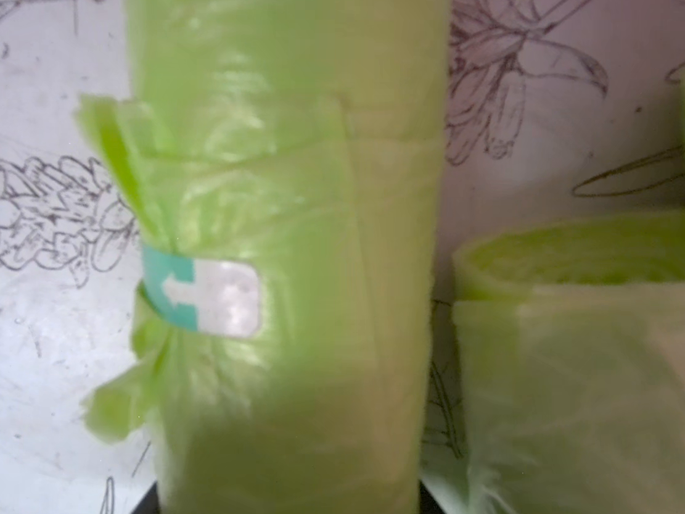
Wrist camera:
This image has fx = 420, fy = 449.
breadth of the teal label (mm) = 10
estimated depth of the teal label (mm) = 59
